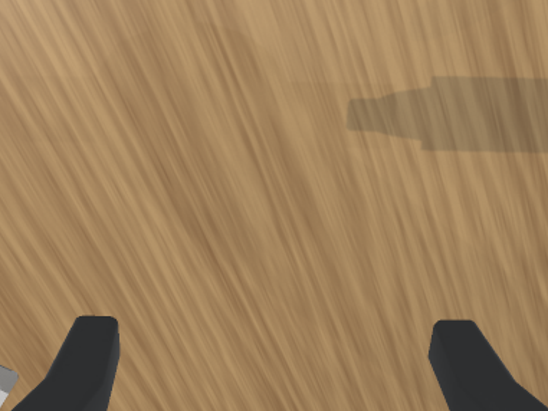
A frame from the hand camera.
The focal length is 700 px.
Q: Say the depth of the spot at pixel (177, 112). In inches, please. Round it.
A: 10 inches, roughly.
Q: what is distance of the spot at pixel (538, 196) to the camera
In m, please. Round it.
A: Roughly 0.28 metres.
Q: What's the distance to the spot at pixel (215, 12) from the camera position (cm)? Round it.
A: The camera is 24 centimetres from the spot at pixel (215, 12).
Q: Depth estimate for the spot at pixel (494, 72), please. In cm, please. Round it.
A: Maybe 26 centimetres.
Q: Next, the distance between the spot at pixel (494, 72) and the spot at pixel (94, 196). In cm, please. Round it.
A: I get 16 centimetres.
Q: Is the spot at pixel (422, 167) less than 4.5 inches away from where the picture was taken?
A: no
